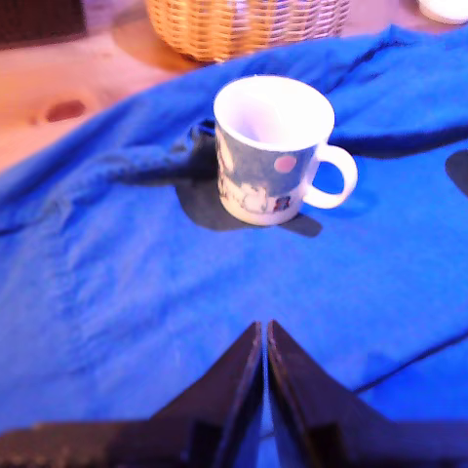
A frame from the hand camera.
Prompt: Tell me the distance from the viewpoint to the mug seen at (274, 127). [centimeters]
Response: 33.5 centimetres.

Prompt: Distance, the cloth seen at (97, 277) to the mug seen at (274, 127) in centimeters?
Response: 16.9 centimetres.

Prompt: I'm wondering whether the mug seen at (274, 127) is less wide than 4 centimetres.
Response: No.

Prompt: What's the depth of the cloth in this frame in centimeters?
Response: 29.1 centimetres.

